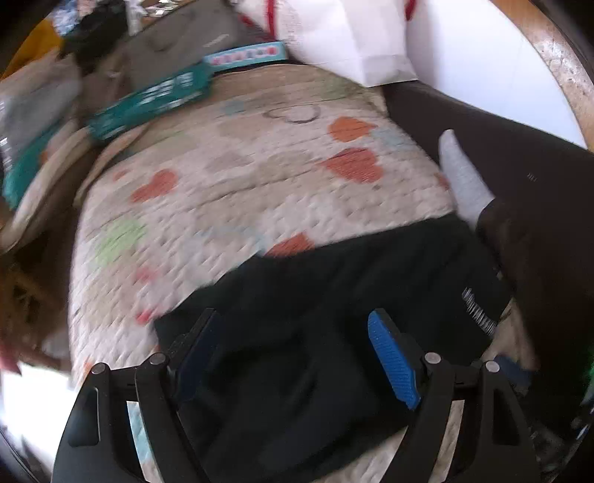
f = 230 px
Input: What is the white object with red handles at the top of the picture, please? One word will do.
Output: Bag
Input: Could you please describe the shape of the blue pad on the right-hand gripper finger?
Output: Long and narrow with rounded ends
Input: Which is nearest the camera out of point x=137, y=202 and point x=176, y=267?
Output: point x=176, y=267
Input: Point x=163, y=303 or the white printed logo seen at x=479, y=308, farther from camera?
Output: point x=163, y=303
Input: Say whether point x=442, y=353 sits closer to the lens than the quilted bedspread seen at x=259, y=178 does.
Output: yep
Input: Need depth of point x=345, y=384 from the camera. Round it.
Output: about 17 centimetres
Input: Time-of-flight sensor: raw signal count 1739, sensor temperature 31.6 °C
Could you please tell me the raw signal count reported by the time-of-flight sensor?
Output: The time-of-flight sensor's raw signal count is 1739.
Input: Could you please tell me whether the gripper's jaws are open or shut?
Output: The gripper's jaws are open.
